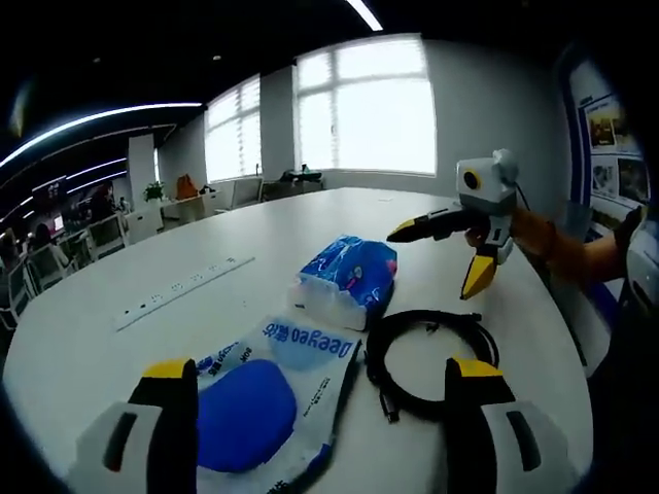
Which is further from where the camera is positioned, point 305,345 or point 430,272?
point 430,272

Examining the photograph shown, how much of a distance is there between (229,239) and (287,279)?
29.9 cm

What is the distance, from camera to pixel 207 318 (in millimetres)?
239

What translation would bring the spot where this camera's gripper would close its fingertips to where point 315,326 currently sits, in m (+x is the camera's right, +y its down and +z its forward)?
(-0.008, 0.024, 0.106)

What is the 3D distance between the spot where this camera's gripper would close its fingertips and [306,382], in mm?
44

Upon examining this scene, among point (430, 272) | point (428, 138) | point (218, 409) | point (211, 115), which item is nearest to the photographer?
point (218, 409)

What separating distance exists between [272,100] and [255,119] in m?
0.46

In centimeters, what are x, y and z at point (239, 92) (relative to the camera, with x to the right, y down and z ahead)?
(-144.1, -281.4, 263.3)

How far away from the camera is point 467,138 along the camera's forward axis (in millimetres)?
1403

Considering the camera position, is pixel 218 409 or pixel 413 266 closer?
pixel 218 409

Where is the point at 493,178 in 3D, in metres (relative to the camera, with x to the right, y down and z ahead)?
(0.194, -0.092, 0.179)

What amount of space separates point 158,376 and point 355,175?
235.4 centimetres

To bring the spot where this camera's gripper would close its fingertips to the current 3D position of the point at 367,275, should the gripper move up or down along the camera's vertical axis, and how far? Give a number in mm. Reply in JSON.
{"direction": "up", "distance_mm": 32}

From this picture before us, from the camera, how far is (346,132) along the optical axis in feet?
6.90

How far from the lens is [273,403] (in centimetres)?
12.1

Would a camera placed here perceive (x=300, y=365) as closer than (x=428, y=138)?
Yes

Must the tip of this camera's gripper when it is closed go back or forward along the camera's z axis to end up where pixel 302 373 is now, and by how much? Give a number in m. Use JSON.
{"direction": "forward", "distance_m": 0.025}

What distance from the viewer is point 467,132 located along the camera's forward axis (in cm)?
137.8

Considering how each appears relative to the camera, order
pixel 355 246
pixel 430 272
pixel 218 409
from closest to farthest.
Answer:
1. pixel 218 409
2. pixel 355 246
3. pixel 430 272

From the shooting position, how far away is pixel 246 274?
35.2 cm

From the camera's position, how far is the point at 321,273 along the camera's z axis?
226 mm

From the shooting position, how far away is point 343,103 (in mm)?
1977

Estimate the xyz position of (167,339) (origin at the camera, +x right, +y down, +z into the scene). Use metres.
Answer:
(-0.188, 0.096, 0.195)

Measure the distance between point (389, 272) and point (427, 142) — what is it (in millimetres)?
2033

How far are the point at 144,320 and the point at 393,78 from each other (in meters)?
2.56

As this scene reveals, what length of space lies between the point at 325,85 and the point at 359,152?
1004mm

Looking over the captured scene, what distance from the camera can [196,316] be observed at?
0.792ft
